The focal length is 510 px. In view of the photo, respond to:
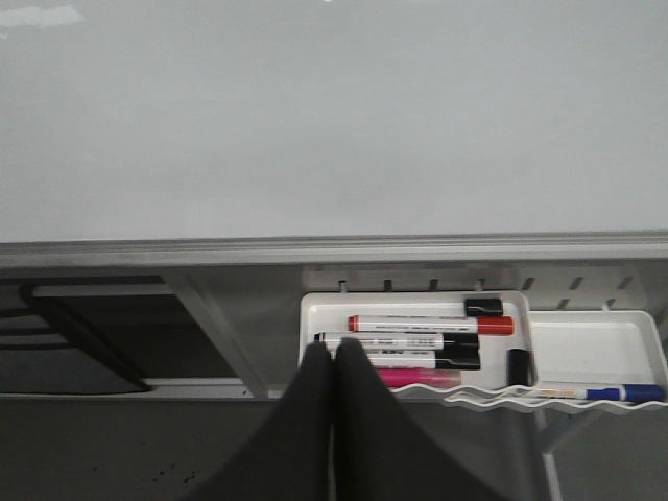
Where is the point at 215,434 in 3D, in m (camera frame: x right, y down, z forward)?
(-0.254, 0.405, 1.066)

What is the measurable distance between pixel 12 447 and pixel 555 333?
3.695 feet

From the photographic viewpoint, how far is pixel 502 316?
442mm

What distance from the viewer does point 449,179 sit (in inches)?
11.98

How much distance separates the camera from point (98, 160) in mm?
315

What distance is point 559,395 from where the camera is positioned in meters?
0.435

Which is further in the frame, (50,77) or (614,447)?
(614,447)

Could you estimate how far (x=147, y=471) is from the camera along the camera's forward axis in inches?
40.76

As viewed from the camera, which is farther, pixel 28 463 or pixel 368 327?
pixel 28 463

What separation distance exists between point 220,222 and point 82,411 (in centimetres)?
99.2

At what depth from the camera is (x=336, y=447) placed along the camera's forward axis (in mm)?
97

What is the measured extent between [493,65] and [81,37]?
22.5cm

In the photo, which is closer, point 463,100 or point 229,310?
point 463,100

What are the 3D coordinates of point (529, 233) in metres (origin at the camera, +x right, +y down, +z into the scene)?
(0.118, -0.004, 0.317)

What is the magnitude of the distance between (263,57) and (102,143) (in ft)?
0.371

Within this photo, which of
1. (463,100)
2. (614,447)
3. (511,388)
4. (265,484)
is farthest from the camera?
(614,447)

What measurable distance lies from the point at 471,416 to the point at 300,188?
884mm

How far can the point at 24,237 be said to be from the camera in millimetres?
343

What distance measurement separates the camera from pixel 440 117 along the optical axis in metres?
0.288

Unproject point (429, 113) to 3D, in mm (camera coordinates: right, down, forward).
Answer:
(51, -71, 287)

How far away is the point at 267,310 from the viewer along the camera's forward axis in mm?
487

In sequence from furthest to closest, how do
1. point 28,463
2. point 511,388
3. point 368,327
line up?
point 28,463, point 368,327, point 511,388
